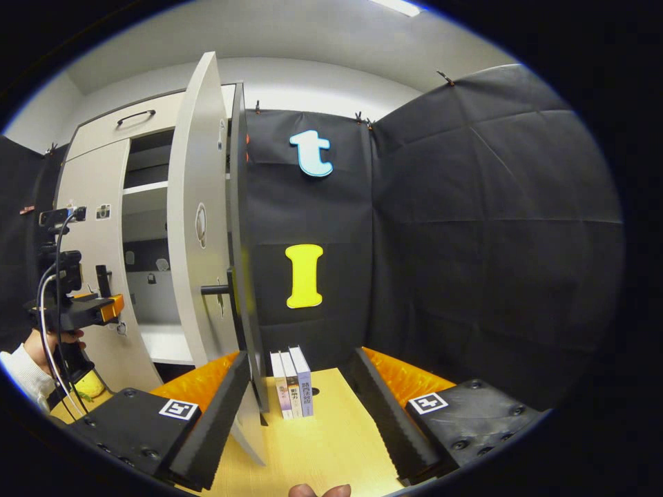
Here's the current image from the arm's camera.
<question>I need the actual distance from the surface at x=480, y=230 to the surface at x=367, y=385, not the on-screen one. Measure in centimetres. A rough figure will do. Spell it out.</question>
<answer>Forty-two centimetres</answer>
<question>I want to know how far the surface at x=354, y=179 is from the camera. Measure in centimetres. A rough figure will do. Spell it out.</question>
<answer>Sixty-eight centimetres</answer>
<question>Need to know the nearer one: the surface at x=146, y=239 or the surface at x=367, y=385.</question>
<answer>The surface at x=367, y=385</answer>
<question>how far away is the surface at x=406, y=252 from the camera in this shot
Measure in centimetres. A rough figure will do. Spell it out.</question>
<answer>Fifty-eight centimetres</answer>
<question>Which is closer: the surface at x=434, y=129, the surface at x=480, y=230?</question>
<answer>The surface at x=480, y=230</answer>
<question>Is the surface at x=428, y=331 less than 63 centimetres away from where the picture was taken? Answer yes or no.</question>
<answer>Yes</answer>
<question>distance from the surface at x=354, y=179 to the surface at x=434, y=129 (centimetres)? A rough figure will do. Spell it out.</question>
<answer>Thirty-two centimetres</answer>
